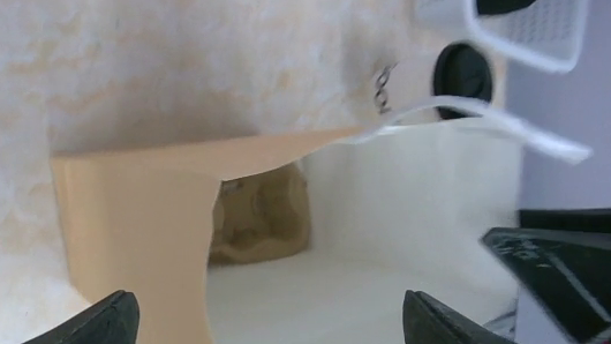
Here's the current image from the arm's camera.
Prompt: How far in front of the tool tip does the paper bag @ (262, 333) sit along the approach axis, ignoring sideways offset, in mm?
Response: 71

